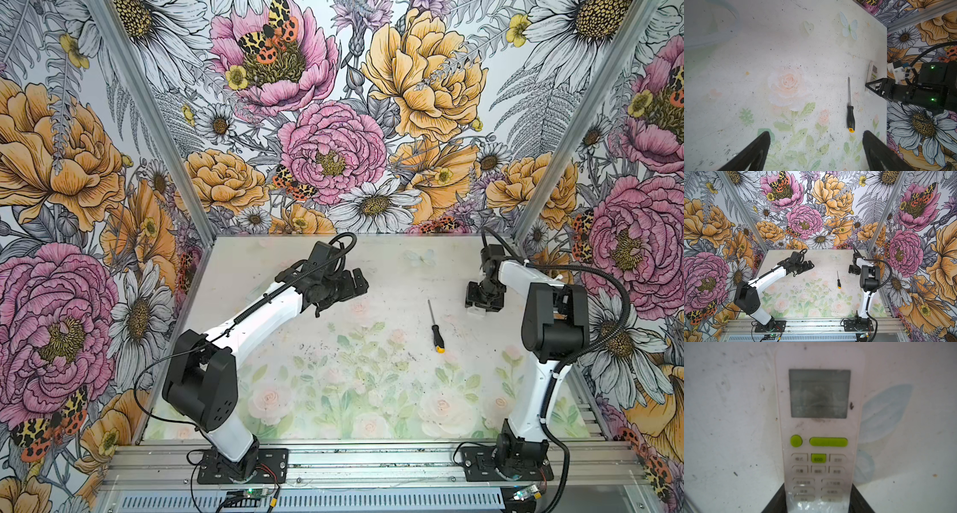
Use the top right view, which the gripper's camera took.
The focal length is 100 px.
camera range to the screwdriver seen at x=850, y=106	0.36 metres
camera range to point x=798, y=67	0.26 metres
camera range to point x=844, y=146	0.34 metres
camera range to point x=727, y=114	0.18 metres
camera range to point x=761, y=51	0.21 metres
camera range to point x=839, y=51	0.34 metres
